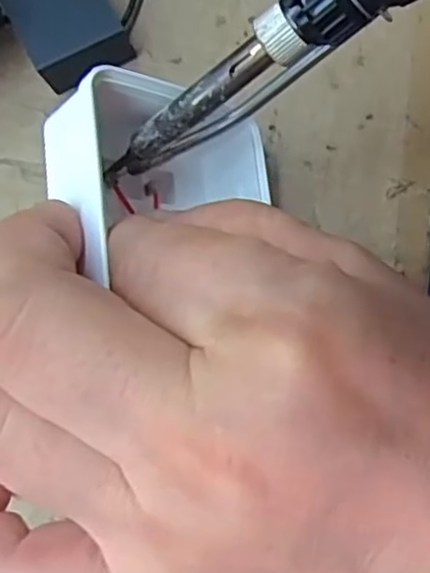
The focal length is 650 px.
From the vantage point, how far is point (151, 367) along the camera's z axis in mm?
109

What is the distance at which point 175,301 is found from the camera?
117 mm

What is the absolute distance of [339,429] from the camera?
0.105 m

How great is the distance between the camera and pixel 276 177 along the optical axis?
201 millimetres

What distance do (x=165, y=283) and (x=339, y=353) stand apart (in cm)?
3.4

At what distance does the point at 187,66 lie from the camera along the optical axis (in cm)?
21.2

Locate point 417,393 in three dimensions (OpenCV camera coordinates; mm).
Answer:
(36, 19, 113)

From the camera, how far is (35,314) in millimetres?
112

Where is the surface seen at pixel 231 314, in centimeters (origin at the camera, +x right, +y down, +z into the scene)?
(0.3, 0.4, 11.0)

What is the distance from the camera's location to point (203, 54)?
0.693 ft

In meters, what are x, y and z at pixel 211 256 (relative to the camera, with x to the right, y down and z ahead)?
(0.000, -0.006, 0.118)

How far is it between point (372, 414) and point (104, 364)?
0.044m

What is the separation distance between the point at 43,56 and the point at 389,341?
141mm

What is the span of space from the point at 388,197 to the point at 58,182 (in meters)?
0.095

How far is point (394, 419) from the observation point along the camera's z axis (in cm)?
11.0

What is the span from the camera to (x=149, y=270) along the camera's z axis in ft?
0.405
